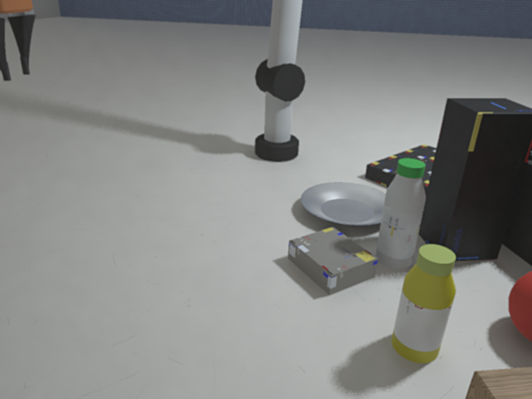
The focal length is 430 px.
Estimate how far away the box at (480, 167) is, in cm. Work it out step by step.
True span ≈ 20.4 cm
Edge pixels: (460, 260), (495, 98)
Apparent span = √((495 - 460)² + (260 - 98)²) = 166 px
Distance from the camera = focal length × true span / apparent span = 430 × 20.4 / 166 = 52.8 cm
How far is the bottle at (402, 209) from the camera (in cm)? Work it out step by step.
True span ≈ 13.6 cm
Edge pixels: (391, 267), (413, 159)
Apparent span = √((413 - 391)² + (267 - 159)²) = 110 px
Distance from the camera = focal length × true span / apparent span = 430 × 13.6 / 110 = 53.2 cm
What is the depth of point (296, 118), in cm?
113.4
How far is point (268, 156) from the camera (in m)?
0.85
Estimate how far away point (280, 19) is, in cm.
75.5
